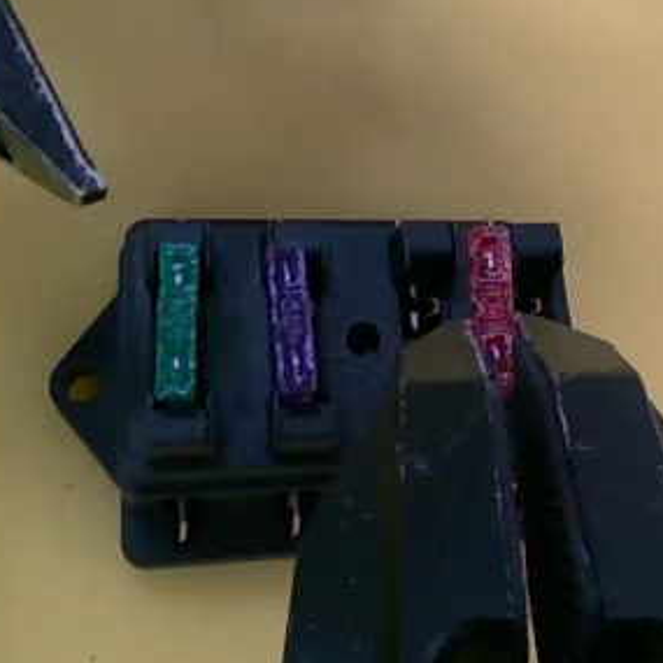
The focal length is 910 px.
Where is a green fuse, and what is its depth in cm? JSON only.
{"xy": [177, 261], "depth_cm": 12.0}
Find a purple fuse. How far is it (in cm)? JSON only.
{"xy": [287, 266], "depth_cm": 12.2}
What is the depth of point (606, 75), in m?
0.167
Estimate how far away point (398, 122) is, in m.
0.157
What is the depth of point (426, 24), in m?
0.164
